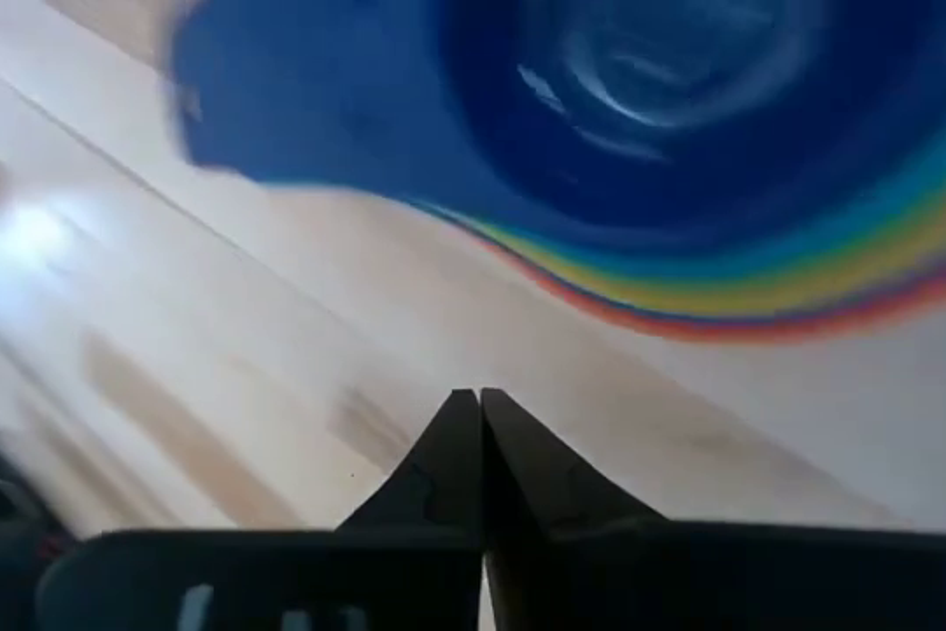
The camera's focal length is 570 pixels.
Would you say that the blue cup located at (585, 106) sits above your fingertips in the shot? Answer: Yes.
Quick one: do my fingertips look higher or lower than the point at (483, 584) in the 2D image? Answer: Higher.
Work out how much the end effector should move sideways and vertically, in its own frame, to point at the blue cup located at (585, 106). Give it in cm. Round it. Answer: 3 centimeters right, 6 centimeters up.
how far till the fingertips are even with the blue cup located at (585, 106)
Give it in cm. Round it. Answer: About 4 centimeters.
